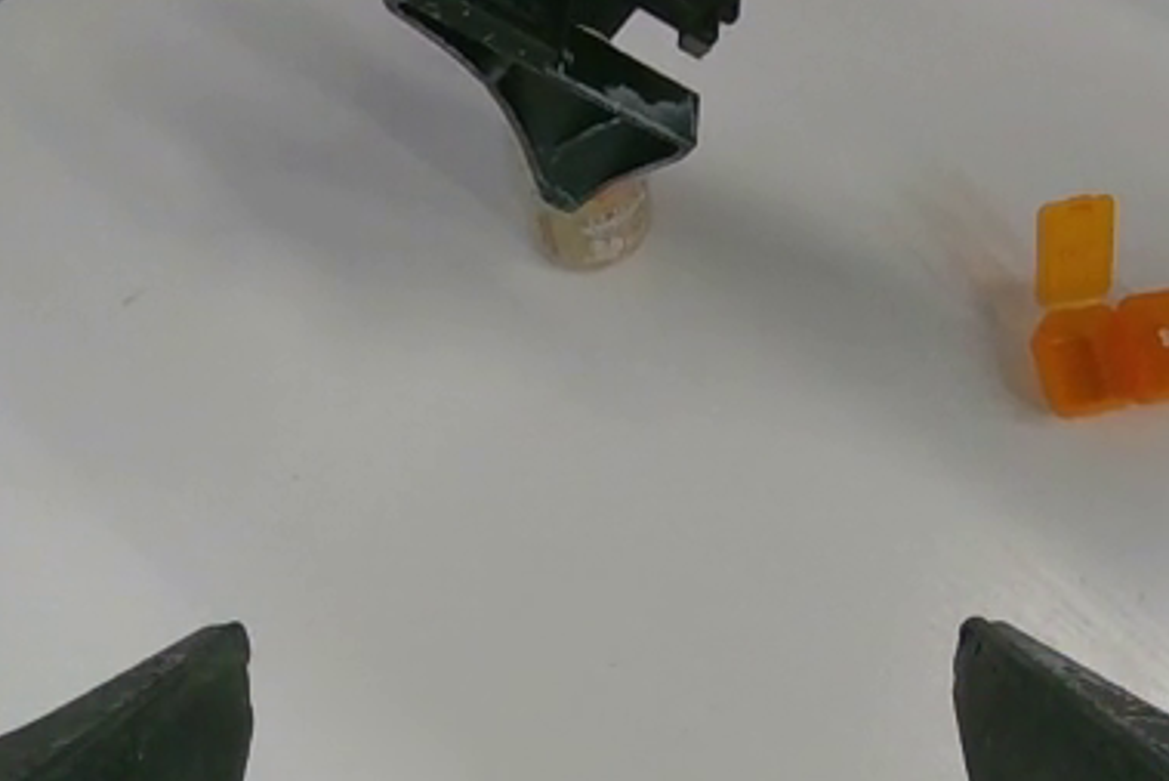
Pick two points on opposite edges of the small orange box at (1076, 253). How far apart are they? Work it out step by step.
Physical size ~ 3.8 cm
Opposite edges: (1076, 199), (1076, 300)
Apparent size = 300 - 199 = 101 px
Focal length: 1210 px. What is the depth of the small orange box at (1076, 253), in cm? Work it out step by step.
Distance from the camera = focal length * physical size / apparent size = 1210 * 3.8 / 101 = 45.5 cm
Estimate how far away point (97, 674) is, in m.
0.452
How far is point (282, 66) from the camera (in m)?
0.538
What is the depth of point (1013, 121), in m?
0.500
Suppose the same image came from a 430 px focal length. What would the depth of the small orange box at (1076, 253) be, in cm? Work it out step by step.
Distance from the camera = focal length * physical size / apparent size = 430 * 3.8 / 101 = 16.2 cm
